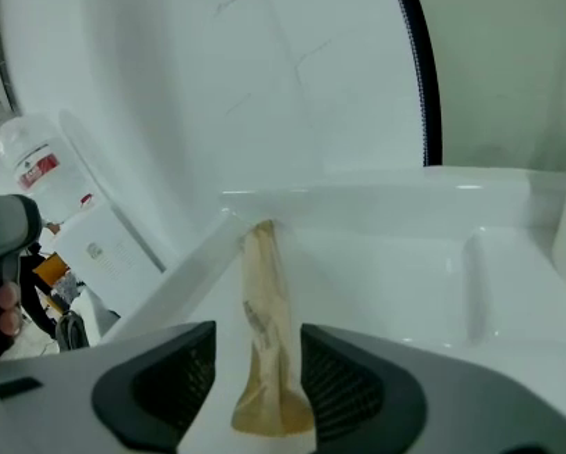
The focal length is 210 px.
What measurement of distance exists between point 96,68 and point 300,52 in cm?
42.5

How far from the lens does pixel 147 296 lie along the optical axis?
18.2cm

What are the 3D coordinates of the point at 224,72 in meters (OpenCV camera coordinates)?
(-0.060, -0.162, 0.184)

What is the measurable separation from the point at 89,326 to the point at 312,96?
3.437 feet

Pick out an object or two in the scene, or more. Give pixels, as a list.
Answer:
- packet [265,328]

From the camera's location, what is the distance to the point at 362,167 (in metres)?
0.187

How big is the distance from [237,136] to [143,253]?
2.774ft

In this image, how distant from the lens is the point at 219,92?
0.665ft

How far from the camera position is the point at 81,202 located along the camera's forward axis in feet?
2.002

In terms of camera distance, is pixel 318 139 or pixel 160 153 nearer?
pixel 318 139

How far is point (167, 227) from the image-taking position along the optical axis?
54.6 centimetres

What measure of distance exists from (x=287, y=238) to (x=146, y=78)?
0.306m

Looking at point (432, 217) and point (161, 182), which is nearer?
point (432, 217)

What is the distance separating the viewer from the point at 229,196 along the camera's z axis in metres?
0.261

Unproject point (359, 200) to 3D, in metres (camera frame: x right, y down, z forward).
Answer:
(0.066, -0.022, 0.175)

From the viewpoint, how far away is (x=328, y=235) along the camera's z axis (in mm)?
205

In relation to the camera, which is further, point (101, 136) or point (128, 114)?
point (101, 136)

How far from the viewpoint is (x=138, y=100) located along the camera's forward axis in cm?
26.8
